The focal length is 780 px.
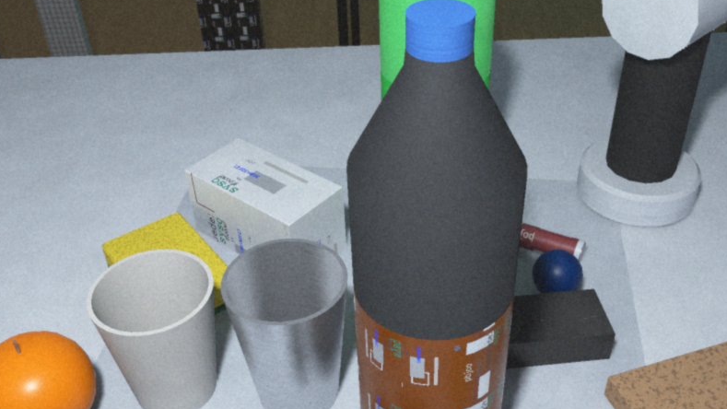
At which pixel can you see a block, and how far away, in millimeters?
[558, 329], 570 millimeters

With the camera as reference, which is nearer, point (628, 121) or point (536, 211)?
point (628, 121)

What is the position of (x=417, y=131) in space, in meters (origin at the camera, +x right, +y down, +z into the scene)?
(0.024, -0.032, 0.343)

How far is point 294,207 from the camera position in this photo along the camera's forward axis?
2.064 feet

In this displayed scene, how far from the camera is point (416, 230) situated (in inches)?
13.90

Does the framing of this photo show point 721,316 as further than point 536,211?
No

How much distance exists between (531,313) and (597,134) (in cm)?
31.1

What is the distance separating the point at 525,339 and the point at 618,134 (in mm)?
228

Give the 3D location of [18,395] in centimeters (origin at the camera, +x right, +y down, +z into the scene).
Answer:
(-21.6, 12.0, 49.6)

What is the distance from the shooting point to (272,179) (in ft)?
2.17

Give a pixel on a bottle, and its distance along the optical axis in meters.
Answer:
(435,238), 0.353 meters

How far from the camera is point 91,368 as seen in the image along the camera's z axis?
0.54 metres

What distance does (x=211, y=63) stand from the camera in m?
0.98

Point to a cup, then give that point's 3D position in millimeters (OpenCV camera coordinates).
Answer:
[169,354], at (-124, 95, 502)

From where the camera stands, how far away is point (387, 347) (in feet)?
1.34

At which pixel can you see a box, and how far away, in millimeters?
(263, 200), 638 millimeters

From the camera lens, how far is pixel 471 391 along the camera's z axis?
0.42 meters

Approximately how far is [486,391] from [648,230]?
0.33 meters

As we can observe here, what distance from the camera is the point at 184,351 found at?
509 millimetres

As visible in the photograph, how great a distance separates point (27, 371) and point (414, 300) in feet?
0.90
